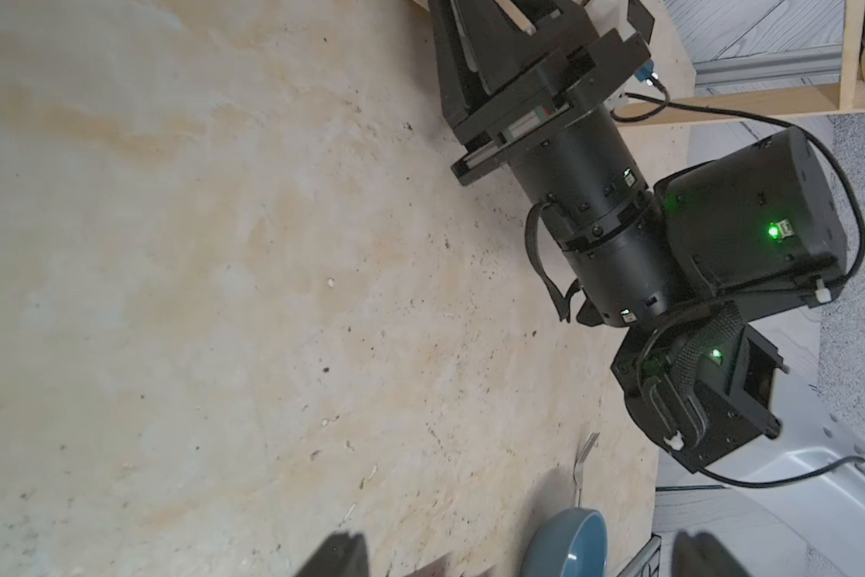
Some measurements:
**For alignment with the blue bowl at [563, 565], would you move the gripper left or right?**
right

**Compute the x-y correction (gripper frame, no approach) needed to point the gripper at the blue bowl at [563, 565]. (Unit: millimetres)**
46 millimetres right / 311 millimetres down

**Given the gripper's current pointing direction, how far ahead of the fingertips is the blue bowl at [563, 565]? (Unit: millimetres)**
206 millimetres

